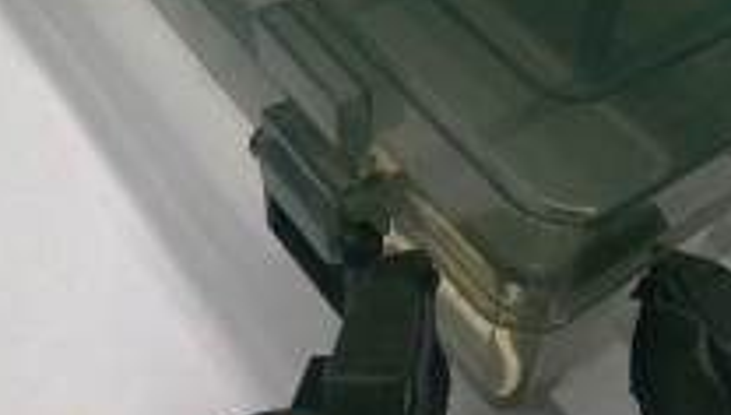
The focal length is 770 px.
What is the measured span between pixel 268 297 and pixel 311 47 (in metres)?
0.059

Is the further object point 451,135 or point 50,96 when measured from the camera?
point 50,96

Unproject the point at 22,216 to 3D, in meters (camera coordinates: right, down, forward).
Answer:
(-0.061, 0.002, 0.147)

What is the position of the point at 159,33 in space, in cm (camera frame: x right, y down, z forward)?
(-4.4, -3.7, 17.7)

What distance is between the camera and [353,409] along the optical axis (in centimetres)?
6.7

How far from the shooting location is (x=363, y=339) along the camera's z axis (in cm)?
7.4

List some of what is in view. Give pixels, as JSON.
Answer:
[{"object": "box", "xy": [574, 1]}]

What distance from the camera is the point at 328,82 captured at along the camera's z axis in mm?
84

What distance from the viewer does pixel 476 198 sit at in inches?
2.95

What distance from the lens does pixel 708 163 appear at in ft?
0.248

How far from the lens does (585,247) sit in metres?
0.071

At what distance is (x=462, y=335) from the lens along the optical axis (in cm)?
9.2

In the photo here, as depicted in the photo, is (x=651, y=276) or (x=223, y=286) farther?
(x=223, y=286)

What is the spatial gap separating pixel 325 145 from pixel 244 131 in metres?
0.065

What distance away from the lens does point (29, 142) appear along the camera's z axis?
15.9 centimetres

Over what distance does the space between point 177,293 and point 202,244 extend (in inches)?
0.42

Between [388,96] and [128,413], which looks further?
[128,413]
